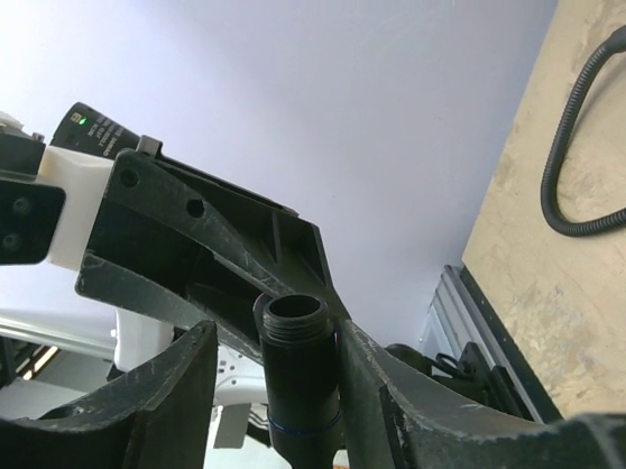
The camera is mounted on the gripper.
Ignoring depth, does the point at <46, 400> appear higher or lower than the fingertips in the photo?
The point at <46, 400> is lower in the photo.
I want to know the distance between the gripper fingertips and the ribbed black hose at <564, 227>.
I'd put it at 0.389 m.
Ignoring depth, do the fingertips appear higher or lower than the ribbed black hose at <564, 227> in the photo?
In the photo, the fingertips appear lower than the ribbed black hose at <564, 227>.
